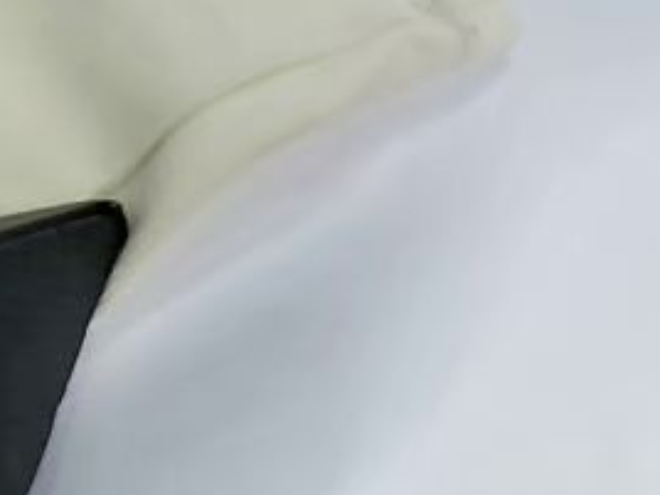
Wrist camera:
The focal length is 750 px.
How far does the camera sit from point x=365, y=124 in millimetres? Roughly is fine. Leave out the unit.
Answer: 119
Please tell me the depth of point x=220, y=370 as seen from the camera. In millimetres, please. Roughly is fine. Leave out the unit.
Answer: 103
Which has more distance from the camera: point x=378, y=3 or point x=11, y=70?
Answer: point x=378, y=3
please estimate depth for point x=163, y=301
In millimetres, please. Roughly is fine. Leave out the unit.
Answer: 101
